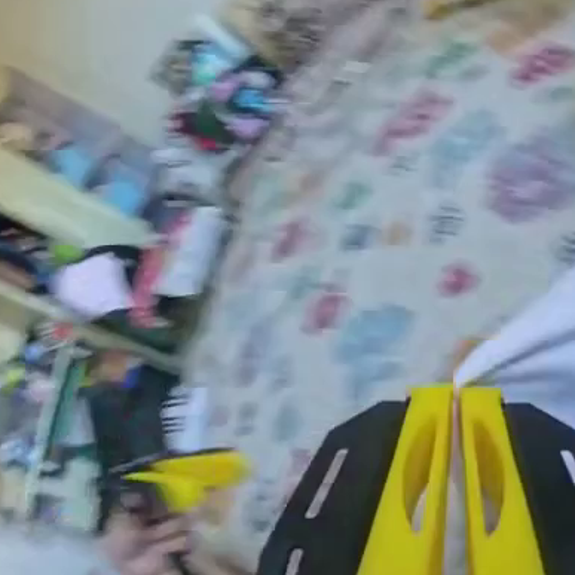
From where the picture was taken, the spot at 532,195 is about 0.450 metres away.
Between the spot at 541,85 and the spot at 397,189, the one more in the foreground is the spot at 541,85.
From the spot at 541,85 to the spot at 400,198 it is 0.308 metres.
